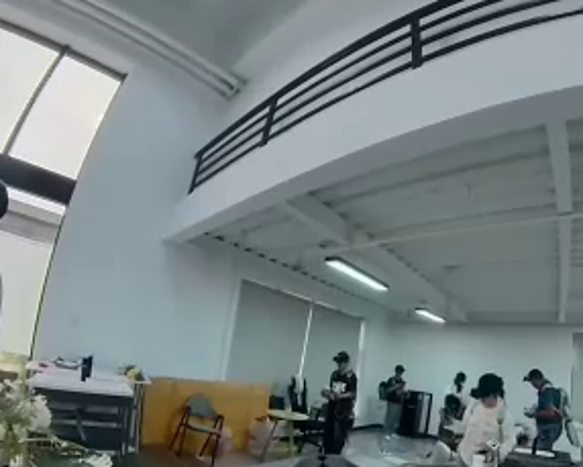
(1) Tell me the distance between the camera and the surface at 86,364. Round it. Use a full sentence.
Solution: The camera is separated from the surface at 86,364 by 2.0 meters.
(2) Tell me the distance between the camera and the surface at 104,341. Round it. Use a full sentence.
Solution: The camera is separated from the surface at 104,341 by 3.0 meters.
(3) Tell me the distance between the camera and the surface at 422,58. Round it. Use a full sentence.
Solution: The camera is separated from the surface at 422,58 by 1.9 meters.
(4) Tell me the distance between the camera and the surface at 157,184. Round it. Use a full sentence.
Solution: The camera is separated from the surface at 157,184 by 3.9 meters.
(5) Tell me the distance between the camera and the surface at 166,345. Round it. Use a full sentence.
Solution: The camera is separated from the surface at 166,345 by 3.5 meters.
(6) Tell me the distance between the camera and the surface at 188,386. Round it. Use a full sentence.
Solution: The camera is separated from the surface at 188,386 by 3.4 meters.
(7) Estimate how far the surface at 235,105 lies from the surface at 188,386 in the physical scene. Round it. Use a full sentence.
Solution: Taking depth into account, the surface at 188,386 and the surface at 235,105 are 3.9 meters apart.
